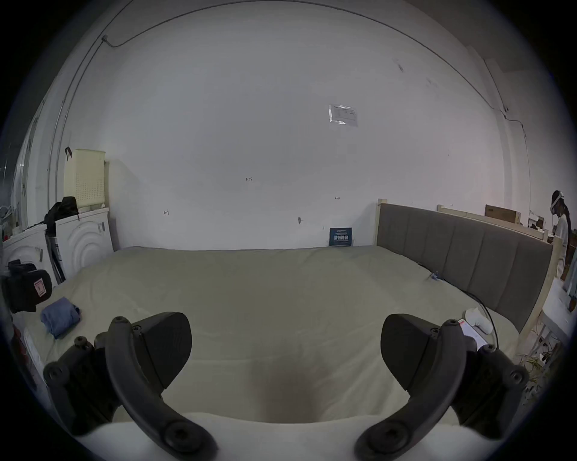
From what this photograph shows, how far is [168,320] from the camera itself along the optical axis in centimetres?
6.1

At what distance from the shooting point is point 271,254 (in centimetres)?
101.3

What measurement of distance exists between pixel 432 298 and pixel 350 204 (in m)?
0.861

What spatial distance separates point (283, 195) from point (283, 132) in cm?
43.6

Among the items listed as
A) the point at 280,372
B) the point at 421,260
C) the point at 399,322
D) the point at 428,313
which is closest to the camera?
the point at 399,322

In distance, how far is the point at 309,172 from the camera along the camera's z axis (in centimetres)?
110.1

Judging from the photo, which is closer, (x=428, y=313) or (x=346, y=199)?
(x=428, y=313)

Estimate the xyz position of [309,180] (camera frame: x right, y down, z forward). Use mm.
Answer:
(137, -342, 1112)

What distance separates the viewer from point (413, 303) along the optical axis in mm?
452

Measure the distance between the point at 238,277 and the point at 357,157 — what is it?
1.107 m

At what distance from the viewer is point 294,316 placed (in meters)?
0.467

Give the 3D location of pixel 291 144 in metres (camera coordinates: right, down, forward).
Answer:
(0.019, -0.577, 1.047)

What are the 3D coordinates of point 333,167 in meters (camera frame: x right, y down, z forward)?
(0.310, -0.445, 1.109)

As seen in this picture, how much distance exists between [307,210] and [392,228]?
58.2 cm

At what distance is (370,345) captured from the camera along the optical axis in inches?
13.24

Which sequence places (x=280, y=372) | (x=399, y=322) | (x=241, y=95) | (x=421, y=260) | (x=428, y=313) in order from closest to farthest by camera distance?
(x=399, y=322), (x=280, y=372), (x=428, y=313), (x=421, y=260), (x=241, y=95)

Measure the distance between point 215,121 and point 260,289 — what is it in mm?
1097

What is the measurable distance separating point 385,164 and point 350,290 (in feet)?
3.512

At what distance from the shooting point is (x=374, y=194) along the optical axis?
1.182 metres

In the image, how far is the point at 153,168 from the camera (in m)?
0.952

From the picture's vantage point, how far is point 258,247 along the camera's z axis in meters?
1.166

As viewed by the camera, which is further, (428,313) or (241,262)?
(241,262)

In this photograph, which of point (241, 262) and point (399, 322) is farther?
point (241, 262)
